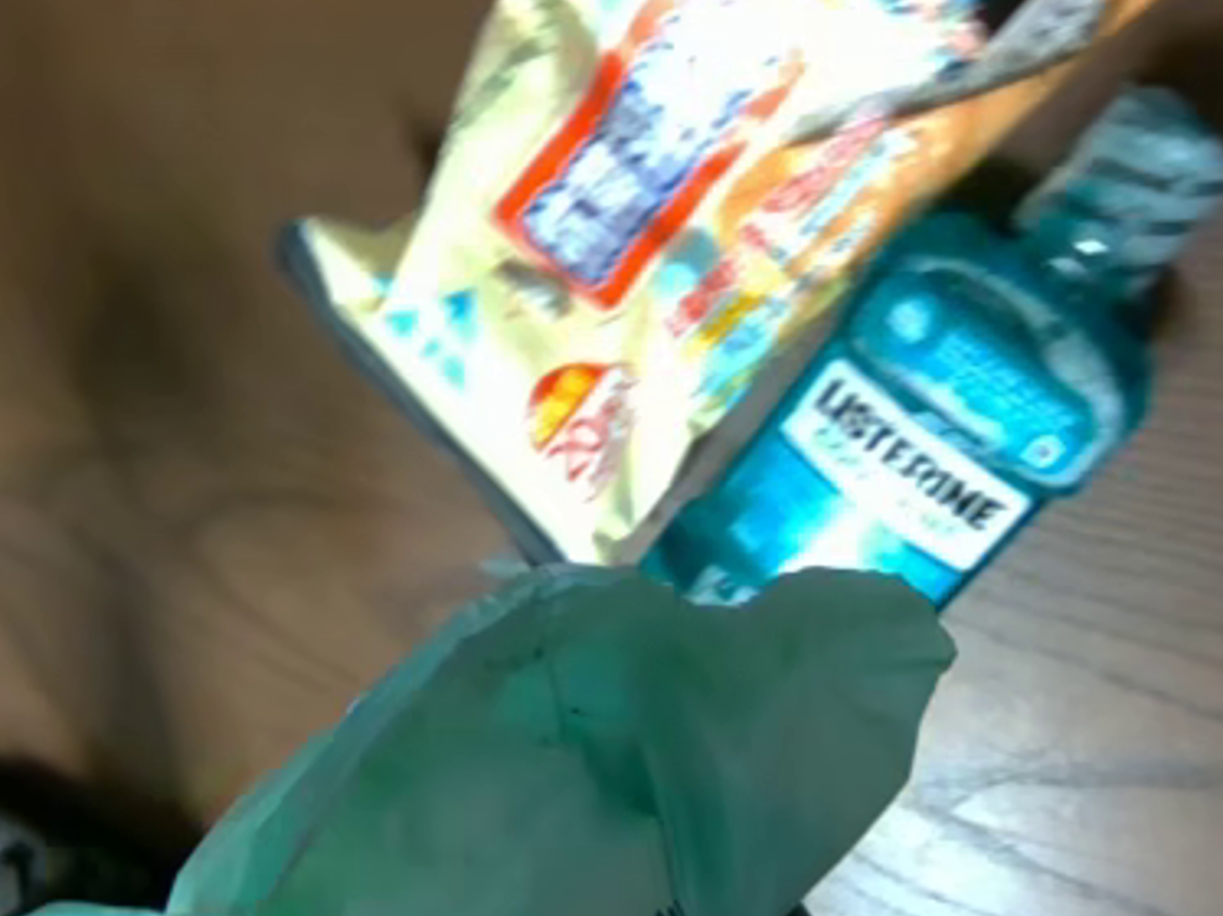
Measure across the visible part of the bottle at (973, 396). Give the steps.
Actual span: about 6.8 cm
Edges: (862, 285), (1068, 491)
Span in the image = sqrt((1068 - 862)^2 + (491 - 285)^2) = 291 px
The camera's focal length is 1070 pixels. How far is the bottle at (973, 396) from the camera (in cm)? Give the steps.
Depth = focal length * actual span / span in the image = 1070 * 6.8 / 291 = 25.0 cm
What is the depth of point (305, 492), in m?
0.398
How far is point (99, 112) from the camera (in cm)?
38.9
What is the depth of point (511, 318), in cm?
27.3
